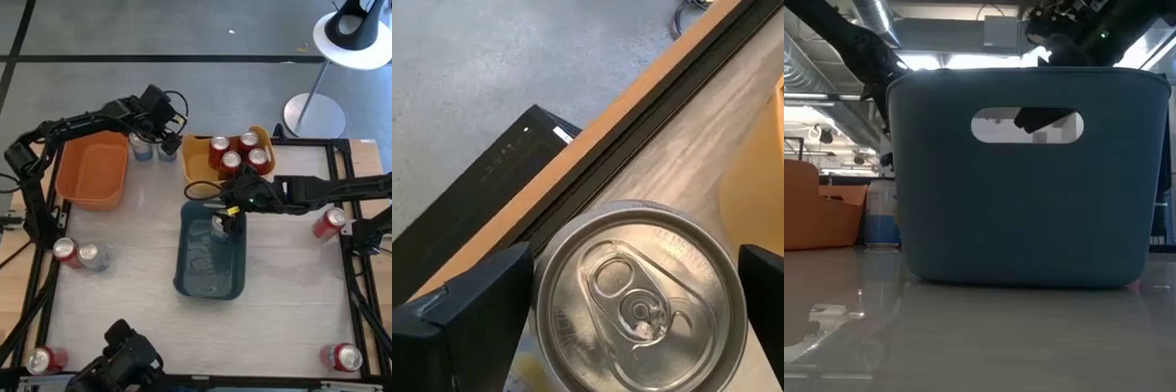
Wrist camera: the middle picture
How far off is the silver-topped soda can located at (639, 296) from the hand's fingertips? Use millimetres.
16 millimetres.
